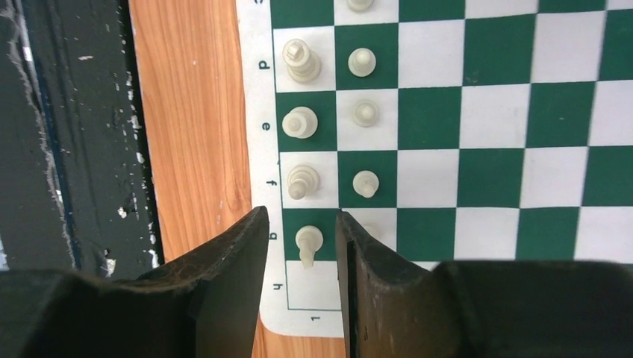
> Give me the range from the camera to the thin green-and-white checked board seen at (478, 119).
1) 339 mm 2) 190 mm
2
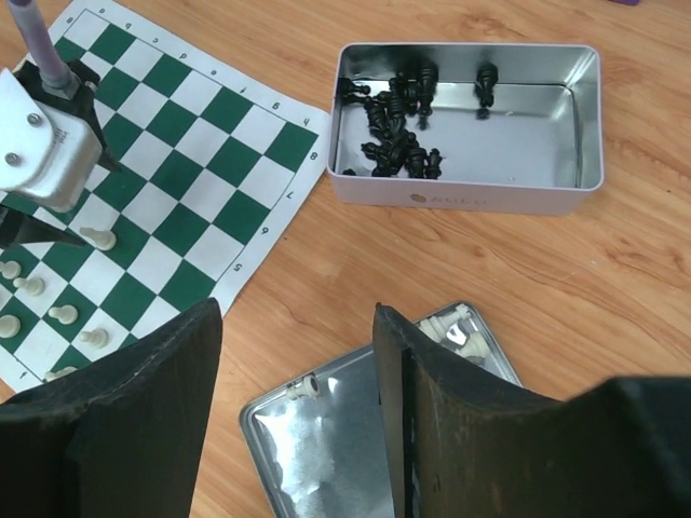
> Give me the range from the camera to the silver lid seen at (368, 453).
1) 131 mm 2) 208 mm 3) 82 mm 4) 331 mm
4
